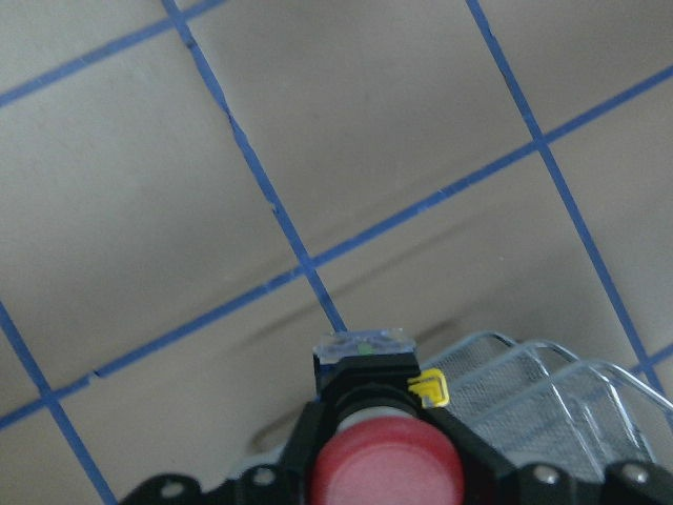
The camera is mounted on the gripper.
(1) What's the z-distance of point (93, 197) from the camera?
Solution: About 41 cm.
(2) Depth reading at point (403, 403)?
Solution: About 15 cm.
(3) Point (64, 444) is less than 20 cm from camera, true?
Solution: No.
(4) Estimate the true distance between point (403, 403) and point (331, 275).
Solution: About 28 cm.
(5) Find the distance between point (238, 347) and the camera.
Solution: About 42 cm.
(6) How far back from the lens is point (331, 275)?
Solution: About 43 cm.
